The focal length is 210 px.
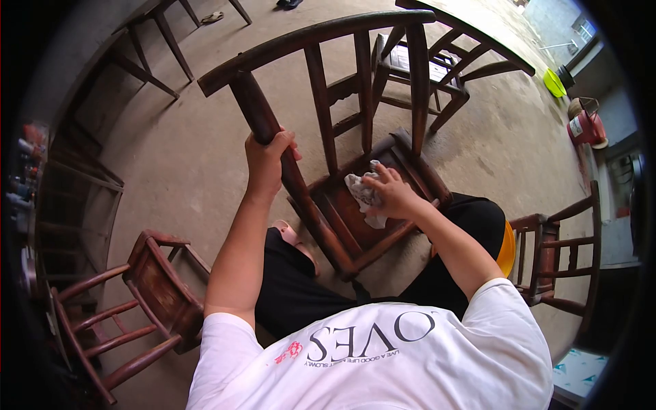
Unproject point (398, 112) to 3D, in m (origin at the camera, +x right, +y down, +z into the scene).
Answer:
(0.333, -0.438, 0.864)

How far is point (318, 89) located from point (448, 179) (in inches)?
30.73

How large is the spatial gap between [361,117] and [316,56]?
186 mm

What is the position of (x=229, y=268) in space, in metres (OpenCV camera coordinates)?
(-0.139, 0.088, 0.271)

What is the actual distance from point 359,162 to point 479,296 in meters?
0.41

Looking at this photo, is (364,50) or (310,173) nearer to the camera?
(364,50)

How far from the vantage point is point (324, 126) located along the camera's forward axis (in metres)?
0.38

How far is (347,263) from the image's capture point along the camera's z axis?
0.47 m

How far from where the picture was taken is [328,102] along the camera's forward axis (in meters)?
0.33

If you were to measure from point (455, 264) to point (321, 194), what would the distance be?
0.34 m

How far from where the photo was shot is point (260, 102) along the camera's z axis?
24.2cm

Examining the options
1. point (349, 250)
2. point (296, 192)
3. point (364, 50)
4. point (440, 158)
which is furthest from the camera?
point (440, 158)

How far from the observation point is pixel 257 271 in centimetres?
30.6

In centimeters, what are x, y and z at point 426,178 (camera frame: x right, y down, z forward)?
(26.4, -7.6, 50.8)

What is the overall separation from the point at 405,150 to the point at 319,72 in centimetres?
33.6

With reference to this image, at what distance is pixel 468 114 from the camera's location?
3.029ft

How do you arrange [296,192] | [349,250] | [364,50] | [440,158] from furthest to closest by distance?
[440,158] > [349,250] > [296,192] > [364,50]

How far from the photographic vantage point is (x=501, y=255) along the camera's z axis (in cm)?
33.2

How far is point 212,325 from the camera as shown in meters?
0.23

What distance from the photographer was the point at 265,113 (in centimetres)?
25.2

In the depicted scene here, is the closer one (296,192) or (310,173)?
(296,192)

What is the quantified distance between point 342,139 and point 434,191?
47.3cm
